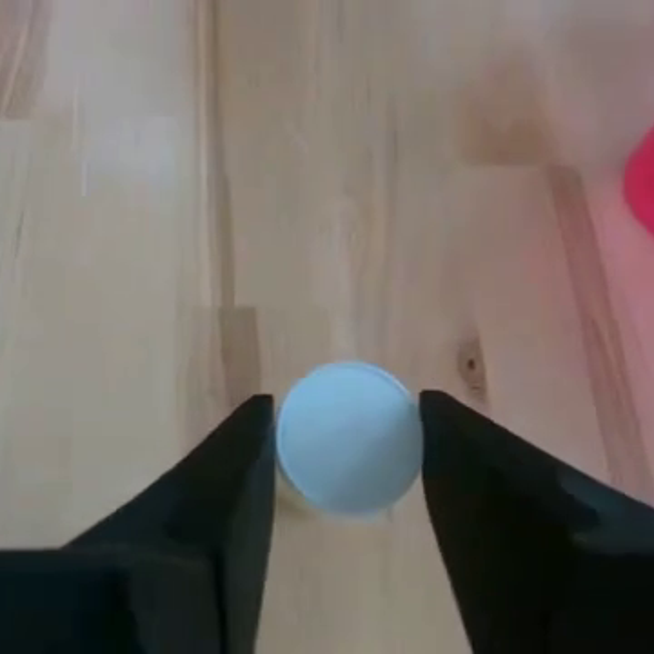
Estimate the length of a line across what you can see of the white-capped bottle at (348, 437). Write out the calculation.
Physical span ≈ 2.7 cm
Edge pixels: (348, 362), (348, 516)
Span in the image = 516 - 362 = 154 px
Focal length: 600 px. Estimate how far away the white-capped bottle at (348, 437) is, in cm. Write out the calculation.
Depth = focal length * physical span / span in the image = 600 * 2.7 / 154 = 10.5 cm
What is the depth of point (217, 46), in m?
0.203
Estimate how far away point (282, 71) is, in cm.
20.2
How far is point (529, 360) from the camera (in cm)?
17.6
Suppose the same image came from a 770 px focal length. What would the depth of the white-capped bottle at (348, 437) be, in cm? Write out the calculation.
Depth = focal length * physical span / span in the image = 770 * 2.7 / 154 = 13.5 cm
